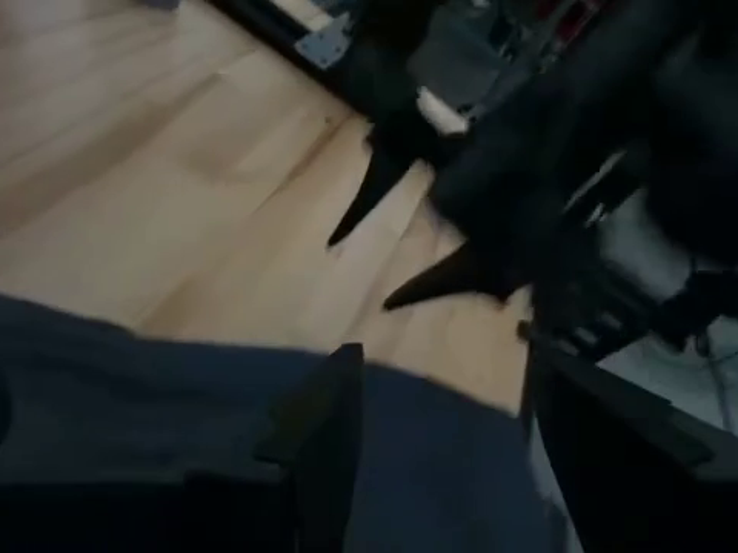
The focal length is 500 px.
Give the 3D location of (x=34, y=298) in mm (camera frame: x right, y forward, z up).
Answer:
(-224, 350, -15)

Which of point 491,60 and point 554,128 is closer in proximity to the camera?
point 554,128

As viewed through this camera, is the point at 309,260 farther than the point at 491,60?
No

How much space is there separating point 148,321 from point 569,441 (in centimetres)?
35.4

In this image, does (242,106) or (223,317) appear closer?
(223,317)

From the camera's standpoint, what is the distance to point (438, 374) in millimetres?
486

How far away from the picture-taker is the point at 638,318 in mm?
718

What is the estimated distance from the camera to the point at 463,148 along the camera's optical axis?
0.817ft

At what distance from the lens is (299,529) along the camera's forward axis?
6.3cm

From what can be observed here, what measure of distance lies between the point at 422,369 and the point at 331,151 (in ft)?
0.93

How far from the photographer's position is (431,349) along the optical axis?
500 millimetres

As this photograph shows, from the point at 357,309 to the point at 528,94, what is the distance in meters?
0.29

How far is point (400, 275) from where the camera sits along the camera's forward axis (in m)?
0.54

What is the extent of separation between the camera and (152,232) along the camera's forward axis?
1.384ft

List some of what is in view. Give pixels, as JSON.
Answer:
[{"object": "dark grey cloth", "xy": [434, 446]}]

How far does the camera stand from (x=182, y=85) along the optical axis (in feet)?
1.76

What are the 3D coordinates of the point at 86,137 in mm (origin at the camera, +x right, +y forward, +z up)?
(-240, 443, 119)

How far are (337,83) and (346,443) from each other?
2.116ft
